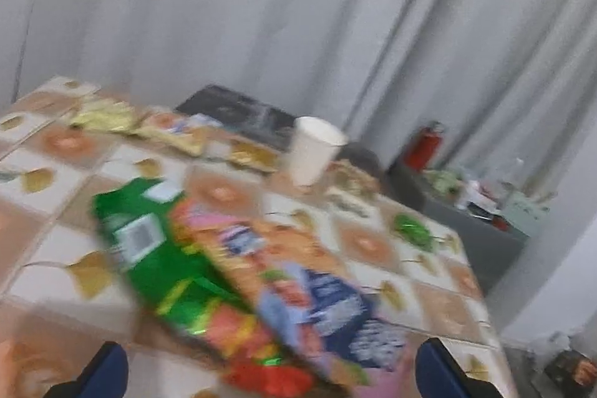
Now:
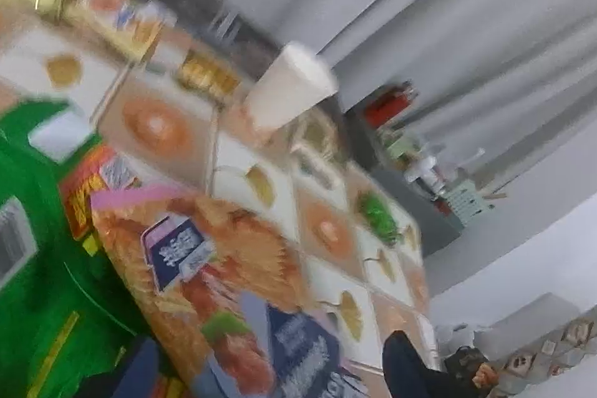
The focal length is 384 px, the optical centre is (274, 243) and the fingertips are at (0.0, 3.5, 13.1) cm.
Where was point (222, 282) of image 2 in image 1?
[273, 255]
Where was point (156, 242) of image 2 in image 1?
[227, 237]
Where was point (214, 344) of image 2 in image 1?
[266, 281]
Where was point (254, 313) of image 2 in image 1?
[295, 270]
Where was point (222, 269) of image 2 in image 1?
[273, 250]
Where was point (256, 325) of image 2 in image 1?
[296, 276]
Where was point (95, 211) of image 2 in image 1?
[189, 227]
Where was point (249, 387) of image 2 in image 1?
[291, 303]
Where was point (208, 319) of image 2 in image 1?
[262, 270]
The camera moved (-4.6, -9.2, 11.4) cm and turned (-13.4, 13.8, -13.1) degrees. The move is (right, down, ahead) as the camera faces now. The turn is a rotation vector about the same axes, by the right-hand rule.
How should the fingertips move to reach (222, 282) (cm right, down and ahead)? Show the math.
Same point in image 1: (273, 255)
Lens distortion: small
With the camera's turn undone = (273, 255) rotated by (13.4, -13.8, 13.1) degrees = (186, 152)
Shift in y = 152 − 282 = -130 px
Pixels from centre = 152 − 243 = -91 px
Depth = (focal length × move down − pixels from centre × move ahead) ÷ shift = (384 × (-9.2) − (-91) × 11.4) ÷ (-130) = (-3532.8 − (-1037.4)) ÷ (-130) = -2495.4 ÷ (-130) = 19.2 cm
Right of the camera = (x − centre x) × depth ÷ focal length = (222 − 274) × 19.2 ÷ 384 = -2.6 cm
Down from the camera = (y − centre y) × depth ÷ focal length = (282 − 243) × 19.2 ÷ 384 = 1.9 cm
Offset = (right, down, depth) − fingertips = (-2.6, 1.9, 19.2) − (0.0, 3.5, 13.1) = (-2.6, -1.6, 6.1) cm
Between the fingers? no
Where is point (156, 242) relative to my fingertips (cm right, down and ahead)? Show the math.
Same point in image 1: (227, 237)
Lens distortion: small
With the camera's turn undone = (227, 237) rotated by (13.4, -13.8, 13.1) degrees = (139, 119)
Shift in y = 119 − 242 = -123 px
Pixels from centre = 119 − 243 = -124 px
Depth = (focal length × move down − pixels from centre × move ahead) ÷ shift = (384 × (-9.2) − (-124) × 11.4) ÷ (-123) = (-3532.8 − (-1413.6)) ÷ (-123) = -2119.2 ÷ (-123) = 17.2 cm
Right of the camera ≈ -5.5 cm
Down from the camera ≈ 0.0 cm
Offset = (right, down, depth) − fingertips = (-5.5, 0.0, 17.2) − (0.0, 3.5, 13.1) = (-5.5, -3.5, 4.1) cm
Between the fingers? no
